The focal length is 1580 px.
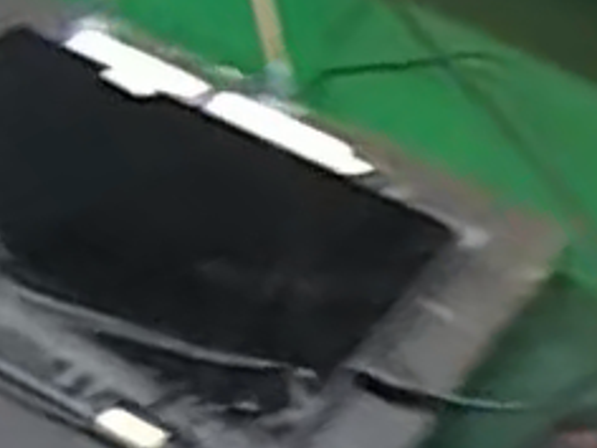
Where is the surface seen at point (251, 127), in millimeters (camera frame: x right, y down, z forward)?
(-21, -43, 715)

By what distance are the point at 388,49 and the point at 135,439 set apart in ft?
0.978

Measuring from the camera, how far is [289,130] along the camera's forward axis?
71.5 centimetres

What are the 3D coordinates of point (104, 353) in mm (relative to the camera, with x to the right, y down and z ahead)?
(-76, 51, 624)

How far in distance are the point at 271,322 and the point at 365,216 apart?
0.071 m

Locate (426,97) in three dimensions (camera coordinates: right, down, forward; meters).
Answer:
(0.066, -0.065, 0.818)

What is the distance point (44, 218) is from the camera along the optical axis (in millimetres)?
677

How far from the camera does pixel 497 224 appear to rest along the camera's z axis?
0.685 metres

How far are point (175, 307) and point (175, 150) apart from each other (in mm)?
92

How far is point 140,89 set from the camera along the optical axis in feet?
2.396

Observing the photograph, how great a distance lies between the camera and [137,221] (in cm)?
67.5

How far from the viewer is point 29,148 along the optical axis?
0.706 meters

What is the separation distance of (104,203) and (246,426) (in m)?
0.132

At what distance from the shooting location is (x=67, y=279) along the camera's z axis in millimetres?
654

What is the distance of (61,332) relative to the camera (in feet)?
2.075

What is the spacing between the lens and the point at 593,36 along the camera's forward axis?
94.4 centimetres

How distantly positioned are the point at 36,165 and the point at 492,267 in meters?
0.202

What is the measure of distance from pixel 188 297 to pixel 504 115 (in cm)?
24.5
